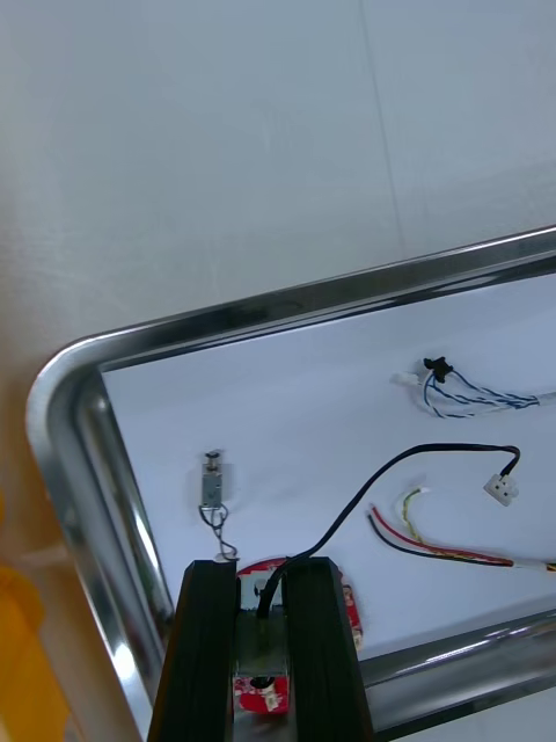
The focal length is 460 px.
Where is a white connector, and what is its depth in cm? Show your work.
Pixel: (504, 490)
Edges: (494, 497), (511, 478)
Span in pixels = √((511 − 494)² + (497 − 478)²) = 25 px
Actual span ≈ 1.5 cm
Depth = focal length × actual span / span in pixels = 460 × 1.5 / 25 = 27.6 cm
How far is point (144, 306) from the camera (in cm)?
21.4
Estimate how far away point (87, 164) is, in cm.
19.9
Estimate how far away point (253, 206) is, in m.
0.21
